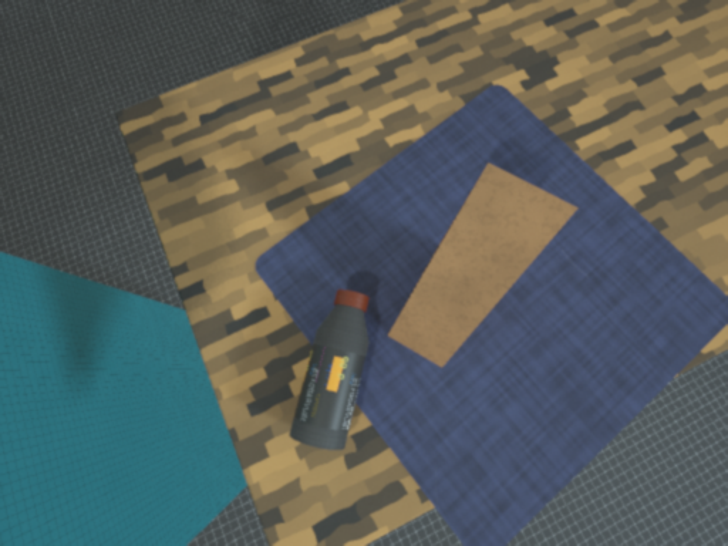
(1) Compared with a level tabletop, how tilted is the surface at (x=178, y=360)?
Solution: about 90°
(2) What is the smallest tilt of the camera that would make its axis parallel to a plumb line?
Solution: about 14°
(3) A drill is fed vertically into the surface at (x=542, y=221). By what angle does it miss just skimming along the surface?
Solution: about 34°
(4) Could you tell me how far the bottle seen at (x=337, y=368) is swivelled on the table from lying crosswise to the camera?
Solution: about 77°
